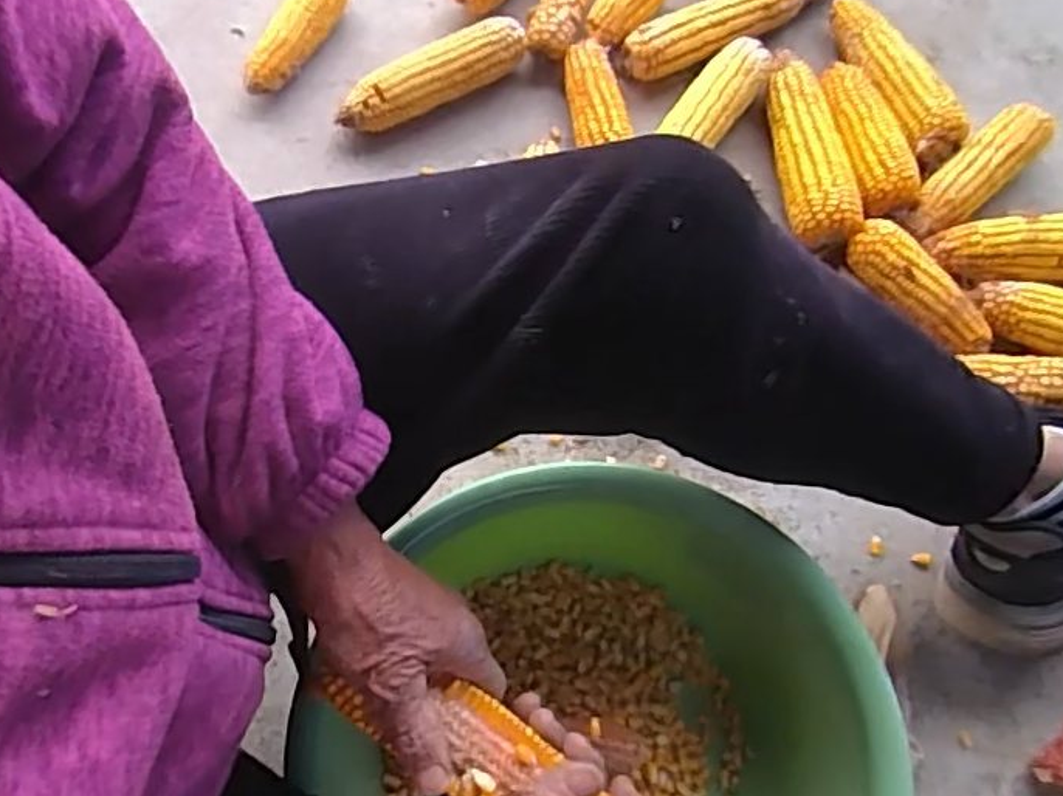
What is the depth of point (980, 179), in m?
0.69
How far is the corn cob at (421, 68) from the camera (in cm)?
75.2
